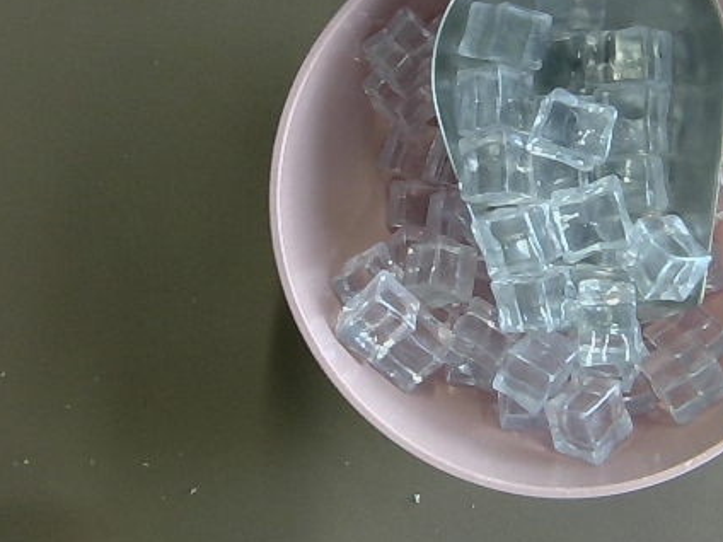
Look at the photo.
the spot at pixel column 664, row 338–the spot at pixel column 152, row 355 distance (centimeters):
22
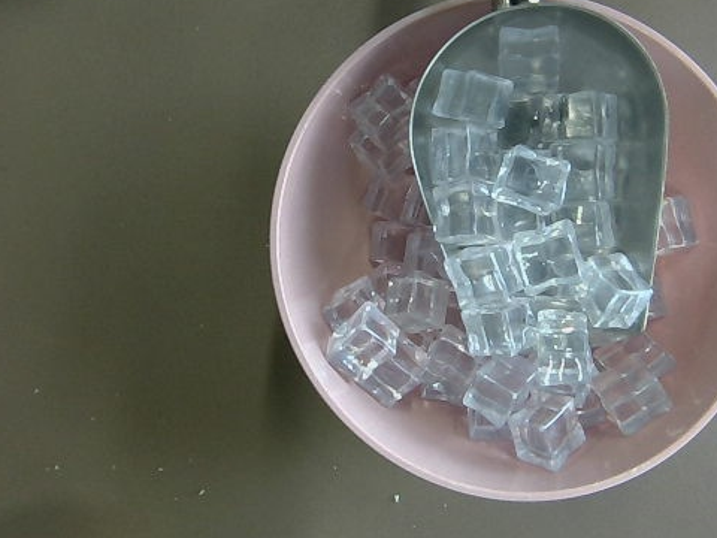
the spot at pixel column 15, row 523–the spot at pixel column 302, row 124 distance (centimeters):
25
